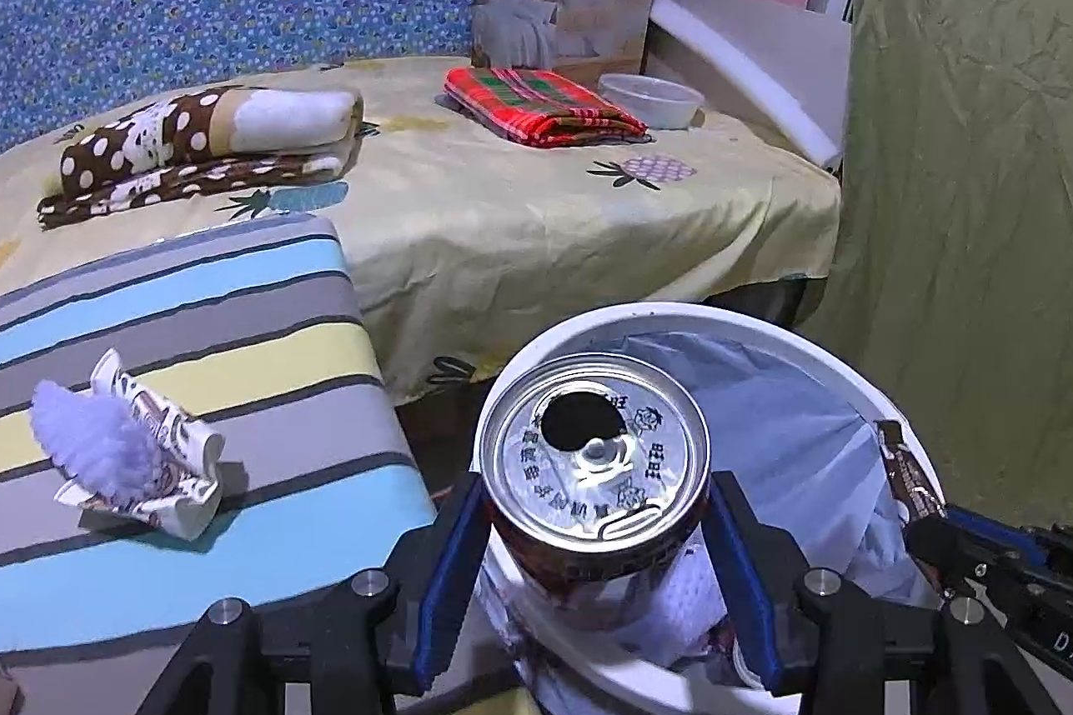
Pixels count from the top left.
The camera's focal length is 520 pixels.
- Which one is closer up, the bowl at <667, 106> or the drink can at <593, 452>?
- the drink can
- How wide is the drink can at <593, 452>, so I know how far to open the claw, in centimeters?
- around 5.1 centimetres
